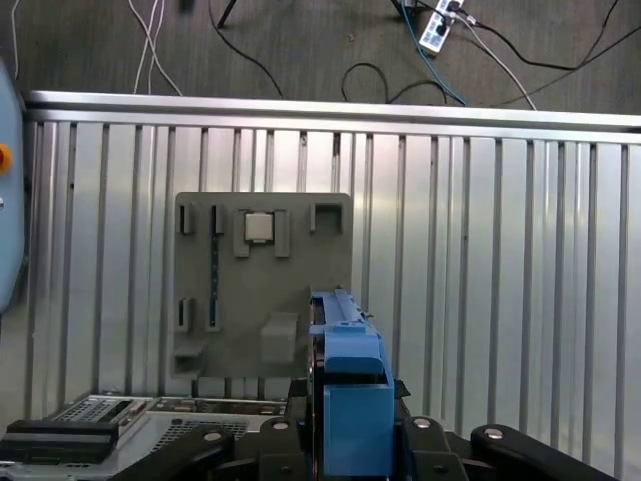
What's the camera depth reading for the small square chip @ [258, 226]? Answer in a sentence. The depth is 0.463m.
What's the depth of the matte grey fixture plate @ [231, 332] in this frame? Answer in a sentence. It's 0.470m away.
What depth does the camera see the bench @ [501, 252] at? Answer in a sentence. The camera is 0.486m from the bench @ [501, 252].
